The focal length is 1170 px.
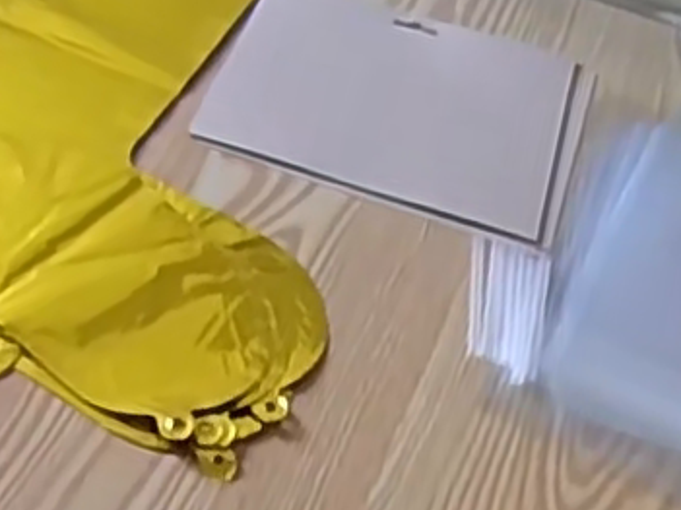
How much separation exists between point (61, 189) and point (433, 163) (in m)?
0.212

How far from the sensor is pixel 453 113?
0.717 m

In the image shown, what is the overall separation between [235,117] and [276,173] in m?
0.047

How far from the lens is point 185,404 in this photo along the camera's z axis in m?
0.525

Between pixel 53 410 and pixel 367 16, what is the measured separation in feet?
1.192

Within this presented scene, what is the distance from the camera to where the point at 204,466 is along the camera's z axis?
51.3 centimetres

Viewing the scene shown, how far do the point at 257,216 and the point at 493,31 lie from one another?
0.795ft

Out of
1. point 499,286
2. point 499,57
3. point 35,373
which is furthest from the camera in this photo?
point 499,57

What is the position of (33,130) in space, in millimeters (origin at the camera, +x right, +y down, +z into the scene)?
(-168, -68, 629)

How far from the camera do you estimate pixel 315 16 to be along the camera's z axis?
755mm

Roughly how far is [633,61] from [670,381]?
0.249 metres

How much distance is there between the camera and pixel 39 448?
503 millimetres

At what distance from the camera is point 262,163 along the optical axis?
2.144ft

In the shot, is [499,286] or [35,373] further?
[499,286]

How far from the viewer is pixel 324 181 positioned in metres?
0.656

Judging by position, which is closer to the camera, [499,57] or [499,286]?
[499,286]

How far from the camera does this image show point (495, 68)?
0.752 m

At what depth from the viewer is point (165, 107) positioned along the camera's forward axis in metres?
0.666

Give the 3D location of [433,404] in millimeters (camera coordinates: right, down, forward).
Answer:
(40, 68, 563)

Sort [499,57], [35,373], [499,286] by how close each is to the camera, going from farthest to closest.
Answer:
[499,57] > [499,286] > [35,373]

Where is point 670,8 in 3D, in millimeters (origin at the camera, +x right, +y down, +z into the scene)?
(215, -167, 840)

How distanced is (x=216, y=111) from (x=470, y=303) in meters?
0.181
